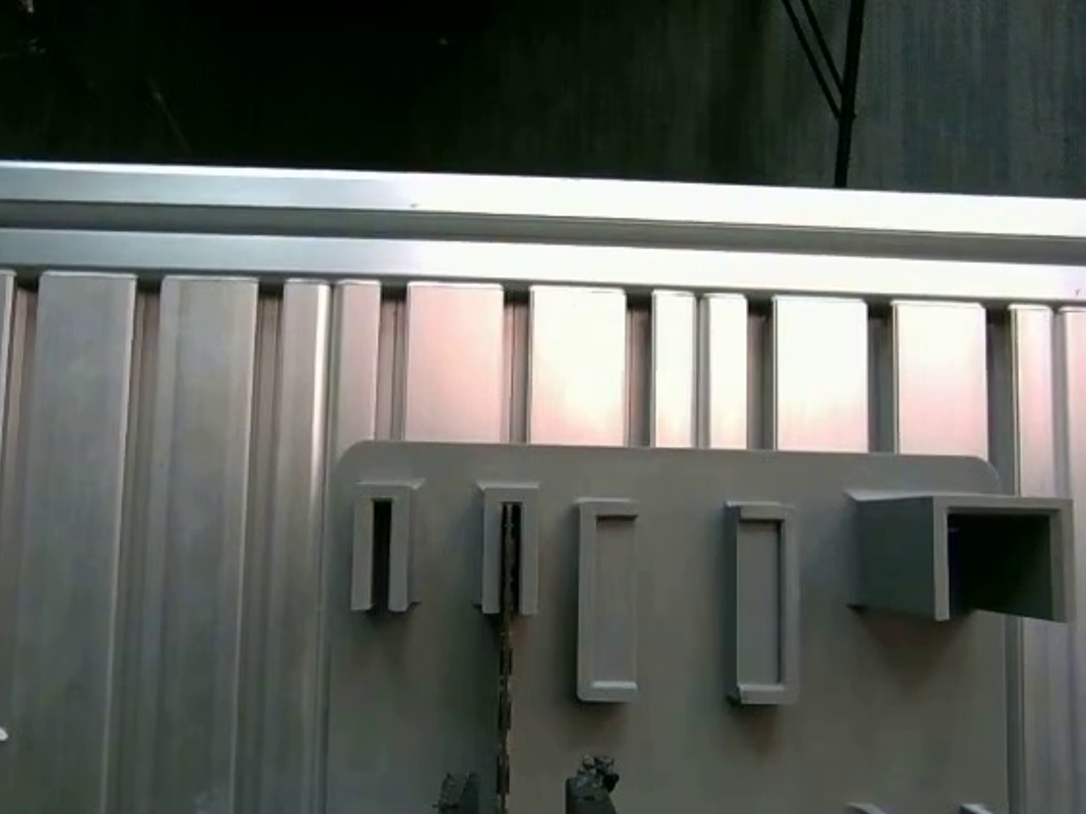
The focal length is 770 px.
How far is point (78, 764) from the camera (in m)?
0.233
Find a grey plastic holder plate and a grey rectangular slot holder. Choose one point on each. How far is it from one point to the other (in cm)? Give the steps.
Grey plastic holder plate: pixel (886, 718), depth ≈ 23.3 cm
Grey rectangular slot holder: pixel (762, 529), depth ≈ 22.6 cm
Difference across the image ≈ 7.2 cm
Depth difference = 23.3 - 22.6 = 0.7 cm
Total distance = sqrt(difference across the image^2 + depth difference^2) = sqrt(7.2^2 + 0.7^2) = 7.2 cm
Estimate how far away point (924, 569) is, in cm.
20.2
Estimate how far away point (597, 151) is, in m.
1.111
